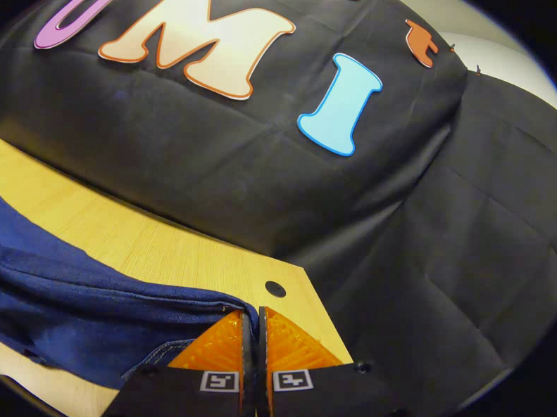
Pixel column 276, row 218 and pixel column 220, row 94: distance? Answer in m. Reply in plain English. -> A string stretched from pixel column 276, row 218 to pixel column 220, row 94 would measure 0.347 meters.
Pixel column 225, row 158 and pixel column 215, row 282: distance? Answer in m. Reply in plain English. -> A string stretched from pixel column 225, row 158 to pixel column 215, row 282 would measure 0.277 meters.
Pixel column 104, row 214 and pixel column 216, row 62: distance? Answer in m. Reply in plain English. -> A string stretched from pixel column 104, row 214 to pixel column 216, row 62 would measure 0.413 meters.
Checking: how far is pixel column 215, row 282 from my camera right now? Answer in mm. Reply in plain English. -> Measured from the camera, pixel column 215, row 282 is 403 millimeters away.
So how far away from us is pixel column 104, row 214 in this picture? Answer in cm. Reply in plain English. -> Looking through the camera, pixel column 104, row 214 is about 36.8 centimeters away.
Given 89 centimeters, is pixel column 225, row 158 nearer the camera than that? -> Yep
